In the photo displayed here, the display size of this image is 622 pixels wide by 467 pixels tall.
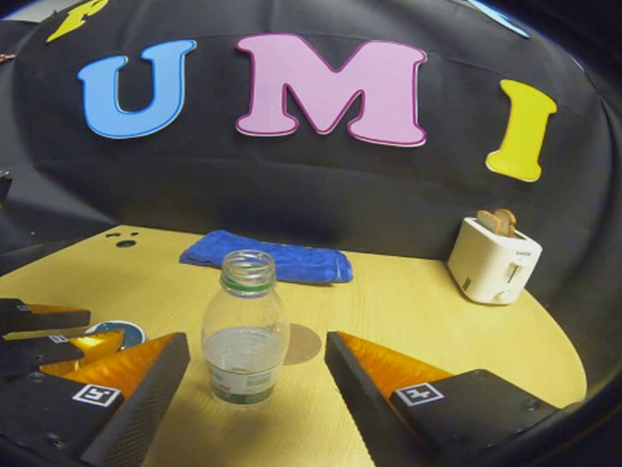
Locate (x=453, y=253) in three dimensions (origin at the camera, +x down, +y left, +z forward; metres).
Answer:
(0.056, -0.389, 0.676)

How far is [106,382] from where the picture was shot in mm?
70

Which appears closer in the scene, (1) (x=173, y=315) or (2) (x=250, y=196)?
(1) (x=173, y=315)

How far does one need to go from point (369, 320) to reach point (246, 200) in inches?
16.68

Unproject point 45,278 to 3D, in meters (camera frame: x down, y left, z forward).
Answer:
(0.105, 0.535, 0.361)

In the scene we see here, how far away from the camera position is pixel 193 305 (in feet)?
1.348

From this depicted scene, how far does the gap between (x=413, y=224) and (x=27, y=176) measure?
1135 mm

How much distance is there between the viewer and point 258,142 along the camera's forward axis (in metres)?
0.577

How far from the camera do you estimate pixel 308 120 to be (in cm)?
54.9

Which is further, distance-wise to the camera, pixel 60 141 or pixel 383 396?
pixel 60 141

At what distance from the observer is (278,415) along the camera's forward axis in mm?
233

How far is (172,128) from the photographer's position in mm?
553

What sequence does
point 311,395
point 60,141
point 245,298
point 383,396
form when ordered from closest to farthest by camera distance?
point 383,396 → point 245,298 → point 311,395 → point 60,141

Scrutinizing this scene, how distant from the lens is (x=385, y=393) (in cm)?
8.7

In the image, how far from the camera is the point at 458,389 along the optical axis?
7.5 centimetres

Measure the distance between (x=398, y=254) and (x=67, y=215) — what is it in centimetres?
98.4

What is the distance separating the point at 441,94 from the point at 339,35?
0.262 meters

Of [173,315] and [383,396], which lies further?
[173,315]

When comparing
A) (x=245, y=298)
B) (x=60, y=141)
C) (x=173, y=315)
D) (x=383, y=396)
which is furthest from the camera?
(x=60, y=141)

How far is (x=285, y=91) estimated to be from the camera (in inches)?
20.36

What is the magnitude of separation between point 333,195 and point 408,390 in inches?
23.01

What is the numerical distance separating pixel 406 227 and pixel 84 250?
823mm

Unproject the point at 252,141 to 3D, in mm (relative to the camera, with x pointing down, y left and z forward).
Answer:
(-233, 123, 576)
